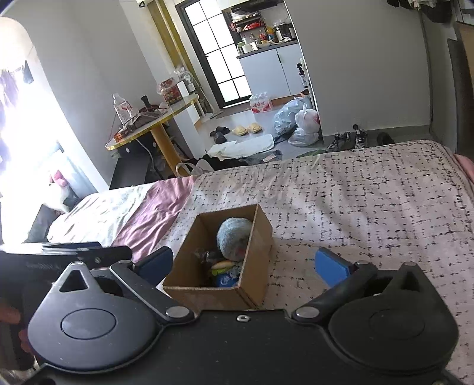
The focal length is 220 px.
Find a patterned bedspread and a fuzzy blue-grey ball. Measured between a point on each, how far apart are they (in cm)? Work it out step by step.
Patterned bedspread: at (387, 206), depth ≈ 44.3 cm
Fuzzy blue-grey ball: at (234, 232), depth ≈ 42.5 cm
Difference across the image ≈ 36.0 cm
Depth difference = 44.3 − 42.5 = 1.8 cm
Straight-line distance = √(difference across the image² + depth difference²) = √(36.0² + 1.8²) = 36.0 cm
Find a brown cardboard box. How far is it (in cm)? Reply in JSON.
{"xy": [186, 293], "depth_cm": 34.0}
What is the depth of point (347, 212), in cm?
48.0
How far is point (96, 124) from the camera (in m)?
1.49
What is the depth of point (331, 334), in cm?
4.6
